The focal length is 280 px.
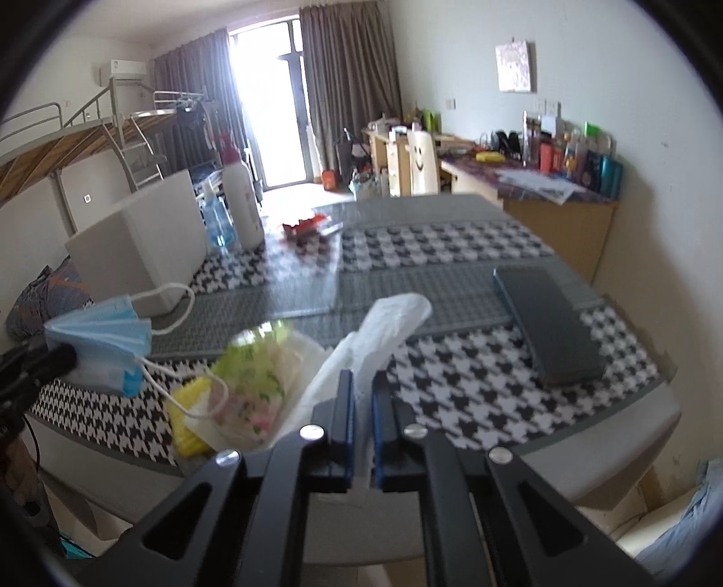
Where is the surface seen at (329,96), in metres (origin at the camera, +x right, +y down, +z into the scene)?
(-0.434, -2.762, 2.831)

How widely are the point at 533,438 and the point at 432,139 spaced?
1.052 meters

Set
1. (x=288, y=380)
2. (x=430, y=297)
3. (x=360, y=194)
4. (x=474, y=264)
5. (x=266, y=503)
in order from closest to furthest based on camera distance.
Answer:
1. (x=266, y=503)
2. (x=288, y=380)
3. (x=430, y=297)
4. (x=474, y=264)
5. (x=360, y=194)

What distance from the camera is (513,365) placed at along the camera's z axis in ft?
0.707

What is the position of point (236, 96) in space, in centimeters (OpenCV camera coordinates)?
(-167.7, -280.2, 259.5)

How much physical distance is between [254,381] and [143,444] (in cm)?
16.2

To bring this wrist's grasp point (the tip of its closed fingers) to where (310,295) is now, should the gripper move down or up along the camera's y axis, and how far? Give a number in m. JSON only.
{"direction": "up", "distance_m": 0.051}

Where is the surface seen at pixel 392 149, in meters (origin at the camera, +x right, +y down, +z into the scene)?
(0.211, -1.126, 1.739)

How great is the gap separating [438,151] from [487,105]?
0.820 metres

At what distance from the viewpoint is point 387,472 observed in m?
0.064

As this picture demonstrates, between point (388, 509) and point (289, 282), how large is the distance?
28.3cm

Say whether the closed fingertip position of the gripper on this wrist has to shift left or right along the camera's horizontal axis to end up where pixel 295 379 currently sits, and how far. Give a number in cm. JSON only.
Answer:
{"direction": "left", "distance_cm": 4.2}

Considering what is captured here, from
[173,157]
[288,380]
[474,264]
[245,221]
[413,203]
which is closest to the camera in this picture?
[288,380]

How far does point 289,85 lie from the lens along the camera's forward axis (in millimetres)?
2779

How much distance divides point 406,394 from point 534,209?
0.661 meters

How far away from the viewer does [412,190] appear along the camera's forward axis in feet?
4.557

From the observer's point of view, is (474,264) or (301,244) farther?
(301,244)

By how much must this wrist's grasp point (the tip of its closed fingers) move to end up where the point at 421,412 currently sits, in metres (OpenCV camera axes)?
(0.043, 0.043, 0.065)

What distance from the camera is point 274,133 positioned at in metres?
3.190

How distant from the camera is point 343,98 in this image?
2.871 metres

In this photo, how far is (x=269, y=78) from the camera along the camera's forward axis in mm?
2652

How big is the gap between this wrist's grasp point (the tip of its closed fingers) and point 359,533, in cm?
10.3

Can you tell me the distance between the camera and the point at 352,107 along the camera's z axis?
2.962 metres

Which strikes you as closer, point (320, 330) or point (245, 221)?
point (320, 330)

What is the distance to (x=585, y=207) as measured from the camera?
62.4cm

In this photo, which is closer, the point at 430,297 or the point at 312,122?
the point at 430,297

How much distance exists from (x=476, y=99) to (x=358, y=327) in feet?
6.370
